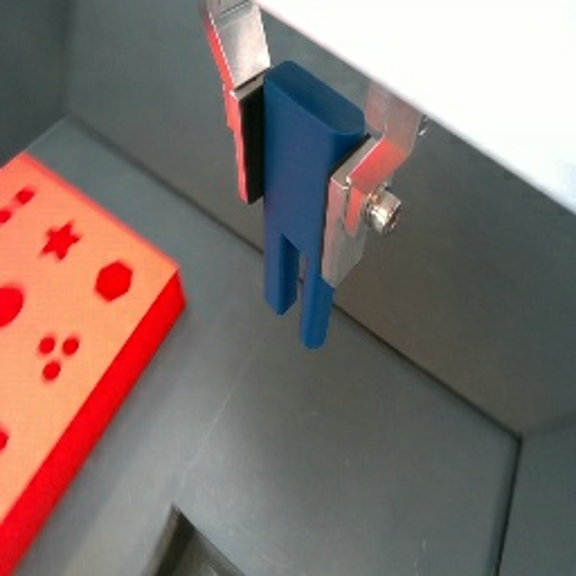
What's the camera depth reading for the point at (426, 331) (centimeters)? -> 34.4 cm.
Distance of the point at (338, 122) from camera < 30 cm? Reply YES or NO. -> YES.
I want to know how far the point at (109, 379) is from the camera. (in centimeters) -> 29.9 cm.
Compare the point at (176, 370) with the point at (68, 356): which one is closer to the camera? -> The point at (68, 356).
